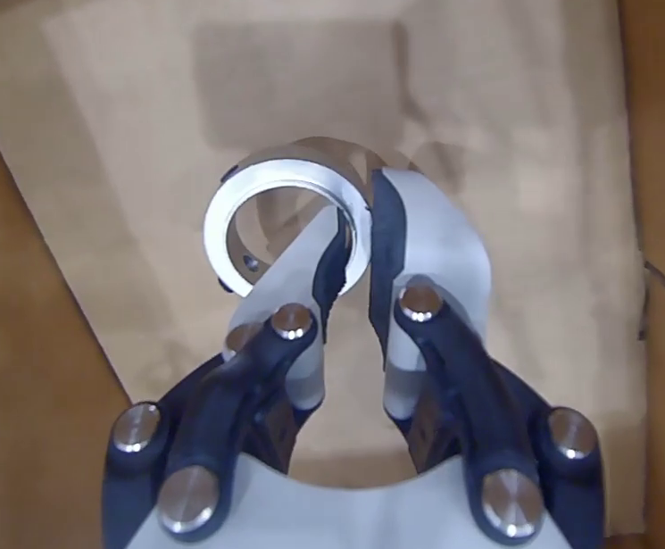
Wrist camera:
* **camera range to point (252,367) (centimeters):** 8.1
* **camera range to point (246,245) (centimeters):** 15.9
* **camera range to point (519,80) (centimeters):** 11.7
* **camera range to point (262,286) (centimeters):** 10.0
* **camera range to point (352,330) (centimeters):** 17.3
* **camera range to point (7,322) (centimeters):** 16.2
